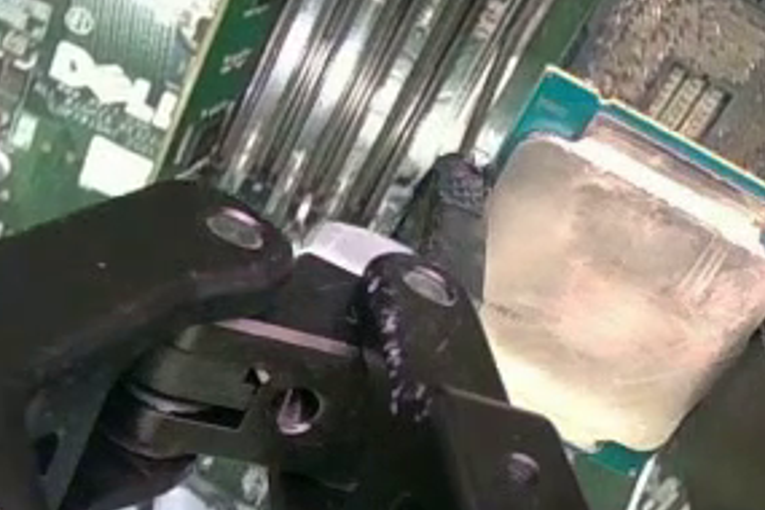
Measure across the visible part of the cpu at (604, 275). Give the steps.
Physical size ≈ 4.0 cm
Endpoints: (486, 208), (736, 351)
Apparent size = √((736 − 486)² + (351 − 208)²) = 288 px
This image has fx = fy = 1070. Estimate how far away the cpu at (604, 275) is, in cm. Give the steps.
Depth = focal length × physical size ÷ apparent size = 1070 × 4.0 ÷ 288 = 14.9 cm
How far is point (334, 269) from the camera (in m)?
0.119
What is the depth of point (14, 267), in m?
0.084
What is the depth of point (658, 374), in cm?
15.3
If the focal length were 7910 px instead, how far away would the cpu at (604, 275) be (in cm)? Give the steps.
Depth = focal length × physical size ÷ apparent size = 7910 × 4.0 ÷ 288 = 109.9 cm
